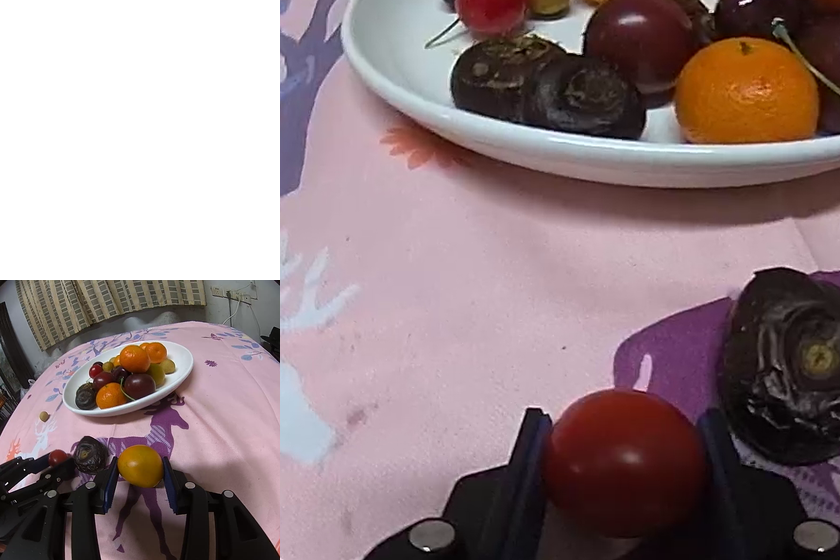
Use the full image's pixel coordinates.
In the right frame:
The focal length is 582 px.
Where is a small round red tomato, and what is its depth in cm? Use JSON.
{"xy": [626, 462], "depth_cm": 9.9}
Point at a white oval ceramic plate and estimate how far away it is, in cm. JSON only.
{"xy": [402, 59], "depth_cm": 20.6}
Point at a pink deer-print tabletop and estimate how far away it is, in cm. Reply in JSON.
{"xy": [440, 266], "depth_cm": 15.7}
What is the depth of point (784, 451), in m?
0.12
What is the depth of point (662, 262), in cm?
16.1
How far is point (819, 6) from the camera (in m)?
0.17
